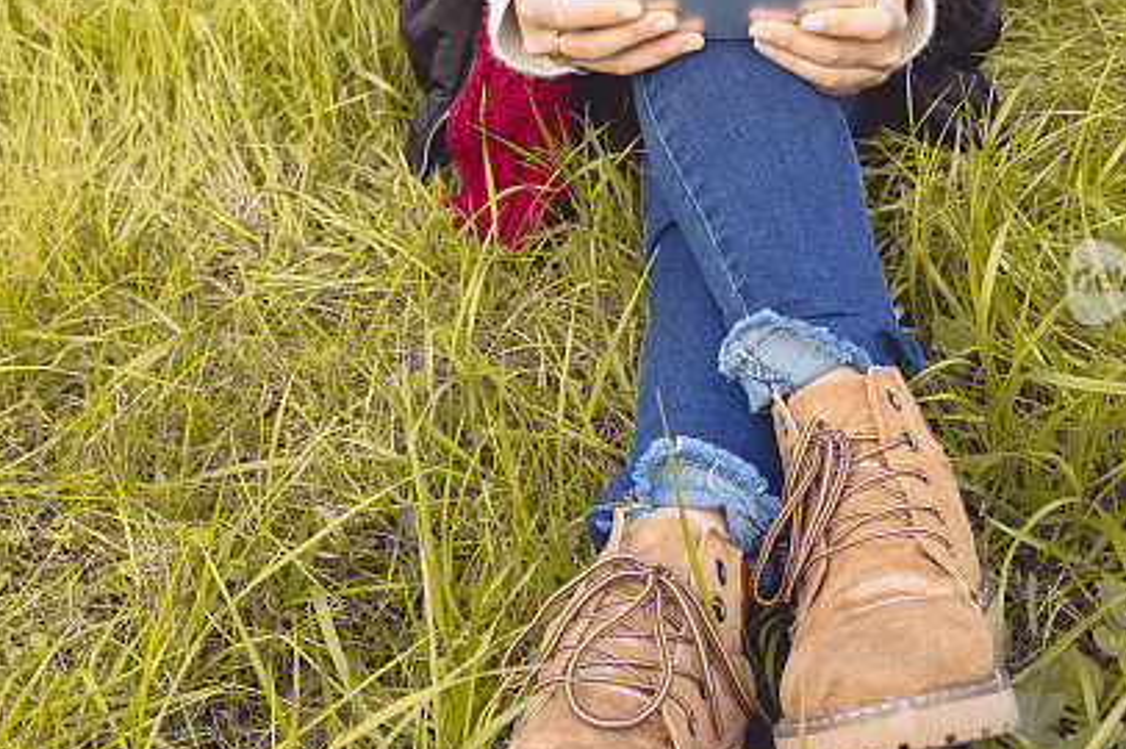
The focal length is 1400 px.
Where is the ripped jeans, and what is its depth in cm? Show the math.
Pixel: (744, 278)
Edges: (728, 534), (766, 62)
Size in pixels = √((766 - 728)² + (534 - 62)²) = 474 px
Physical size ≈ 23.5 cm
Distance from the camera = focal length · physical size / size in pixels = 1400 · 23.5 / 474 = 69.4 cm
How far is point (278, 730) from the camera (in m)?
0.661
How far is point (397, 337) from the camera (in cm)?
84.2
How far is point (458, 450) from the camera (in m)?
0.735
